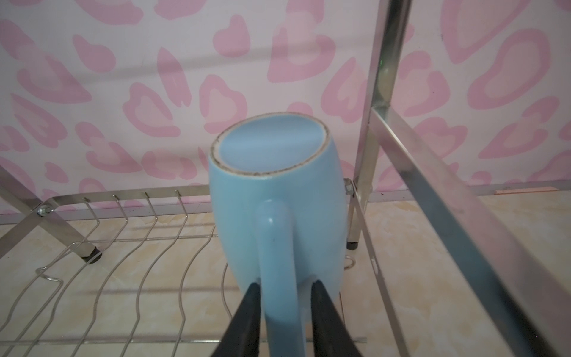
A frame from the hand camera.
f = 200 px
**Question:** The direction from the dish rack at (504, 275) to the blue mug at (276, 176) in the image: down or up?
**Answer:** Up

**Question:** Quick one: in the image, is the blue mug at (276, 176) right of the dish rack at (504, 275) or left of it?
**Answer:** Left

